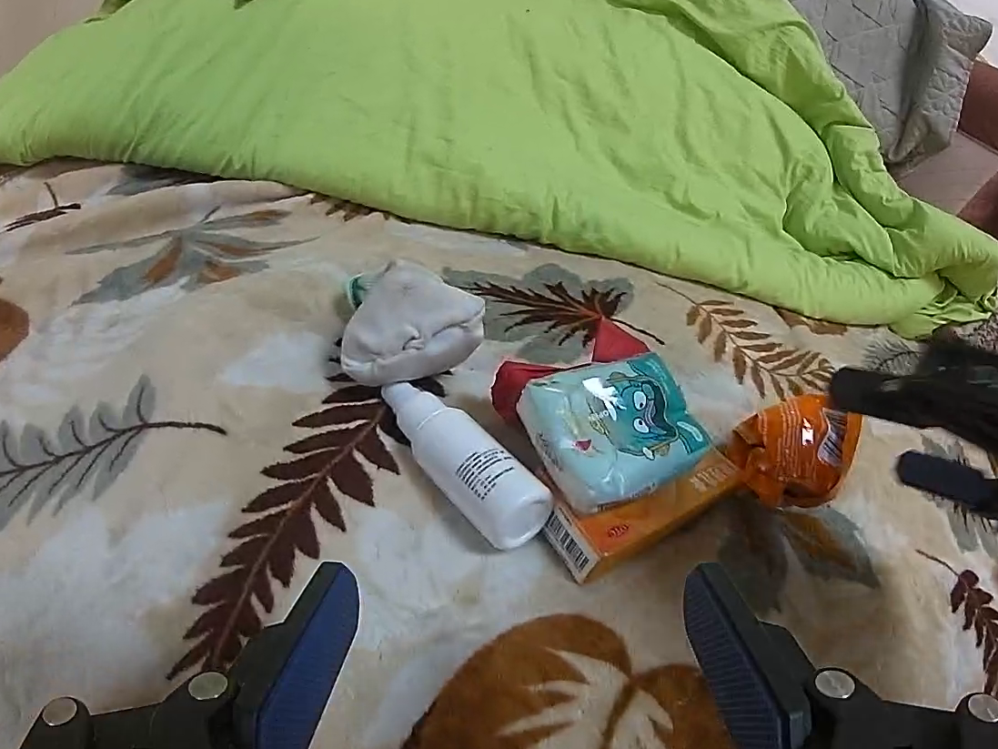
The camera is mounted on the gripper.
Input: Horizontal direction for moving the crumpled grey-white cloth at (410, 324) to the teal tissue pack? (left/right)
Output: right
Input: in this photo, which way does the orange box at (636, 521) have to slide to end up at the crumpled orange wrapper: right or left?
Output: right
Input: Pretend the robot grabs the white bottle and brings it to the crumpled orange wrapper. Does the gripper carry it left or right in the frame?
Output: right
Input: Which way in the image, up or down, should the robot move the crumpled grey-white cloth at (410, 324) to put it at the white bottle?
Output: down
Input: In the frame, which way do you look from the crumpled grey-white cloth at (410, 324) to find the crumpled orange wrapper: down or up?
Output: down
Input: Which direction in the image, down or up, should the orange box at (636, 521) be moved toward the crumpled grey-white cloth at (410, 324)?
Output: up
Input: Does the white bottle span less than 1 cm in width? (yes/no)
Output: no
